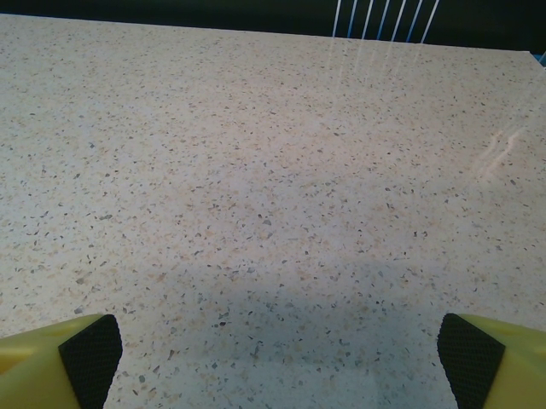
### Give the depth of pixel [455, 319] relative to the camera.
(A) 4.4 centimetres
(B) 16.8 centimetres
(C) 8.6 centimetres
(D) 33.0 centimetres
C

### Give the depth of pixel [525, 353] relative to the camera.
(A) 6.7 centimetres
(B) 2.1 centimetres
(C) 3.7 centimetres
A

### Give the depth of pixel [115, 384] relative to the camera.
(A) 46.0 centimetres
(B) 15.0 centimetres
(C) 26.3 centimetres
B

